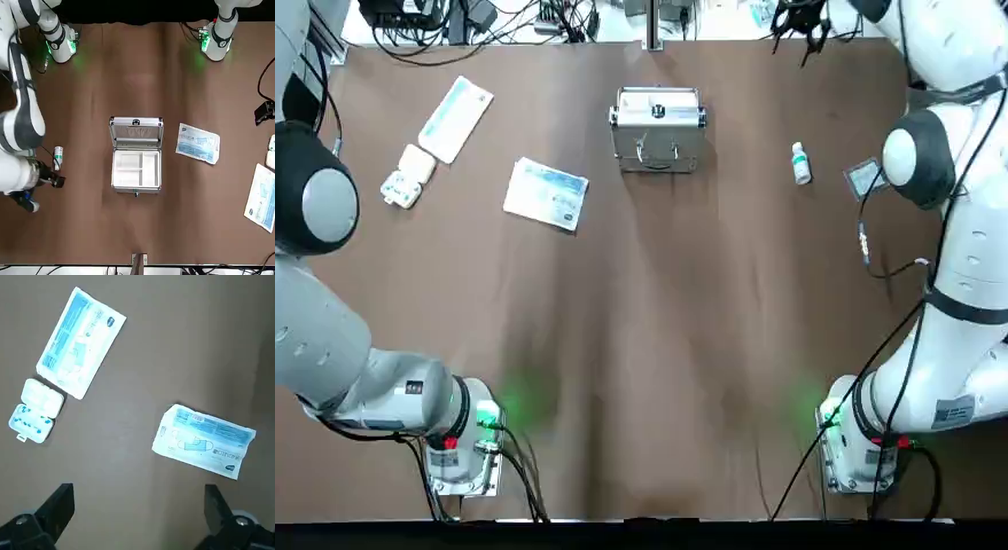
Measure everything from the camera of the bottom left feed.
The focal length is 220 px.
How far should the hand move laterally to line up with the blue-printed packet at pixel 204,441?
Maybe 13.7 centimetres to the right.
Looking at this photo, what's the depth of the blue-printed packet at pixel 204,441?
I'd say 58.0 centimetres.
